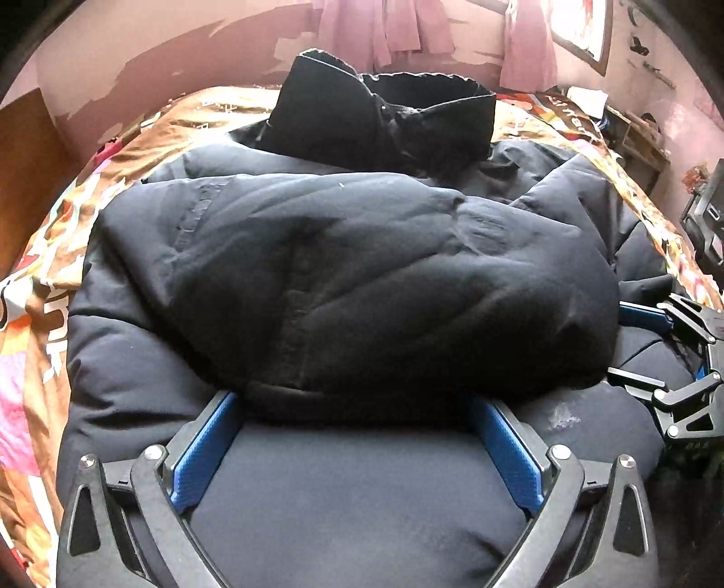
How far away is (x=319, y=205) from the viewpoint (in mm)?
92

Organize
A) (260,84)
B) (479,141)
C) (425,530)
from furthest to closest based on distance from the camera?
(260,84)
(479,141)
(425,530)

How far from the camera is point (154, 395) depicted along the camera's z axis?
81 mm

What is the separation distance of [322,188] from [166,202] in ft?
0.271

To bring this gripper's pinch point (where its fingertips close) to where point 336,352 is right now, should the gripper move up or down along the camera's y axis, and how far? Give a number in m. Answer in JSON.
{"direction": "up", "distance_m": 0.023}

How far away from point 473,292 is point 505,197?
176 millimetres

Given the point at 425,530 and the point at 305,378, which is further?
the point at 305,378

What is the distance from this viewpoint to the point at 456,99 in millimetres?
206

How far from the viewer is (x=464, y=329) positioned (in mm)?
84

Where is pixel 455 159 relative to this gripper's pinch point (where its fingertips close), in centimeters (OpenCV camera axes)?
(9.2, -18.0, 9.0)

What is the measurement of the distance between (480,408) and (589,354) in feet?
0.183

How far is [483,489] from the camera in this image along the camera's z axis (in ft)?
0.223

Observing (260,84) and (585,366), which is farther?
(260,84)

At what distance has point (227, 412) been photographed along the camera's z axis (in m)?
0.089

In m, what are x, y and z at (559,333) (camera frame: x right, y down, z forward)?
(0.075, 0.007, 0.083)

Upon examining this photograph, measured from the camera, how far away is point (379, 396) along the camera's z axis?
3.73 inches

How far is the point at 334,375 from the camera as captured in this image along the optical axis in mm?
88

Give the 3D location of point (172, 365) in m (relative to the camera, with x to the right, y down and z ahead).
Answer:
(-0.075, 0.021, 0.094)

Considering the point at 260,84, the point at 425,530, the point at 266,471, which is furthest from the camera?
the point at 260,84

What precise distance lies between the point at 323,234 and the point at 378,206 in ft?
0.070

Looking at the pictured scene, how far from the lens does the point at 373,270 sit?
0.284ft

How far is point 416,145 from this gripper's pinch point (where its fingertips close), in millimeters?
205

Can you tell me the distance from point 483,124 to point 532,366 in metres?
0.253

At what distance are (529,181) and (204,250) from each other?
27.2cm

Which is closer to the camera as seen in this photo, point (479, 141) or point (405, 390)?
point (405, 390)

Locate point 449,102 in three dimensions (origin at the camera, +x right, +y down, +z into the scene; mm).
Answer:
(85, -196, 192)

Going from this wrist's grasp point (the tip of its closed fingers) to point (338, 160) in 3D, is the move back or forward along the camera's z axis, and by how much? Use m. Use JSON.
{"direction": "forward", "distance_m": 0.062}
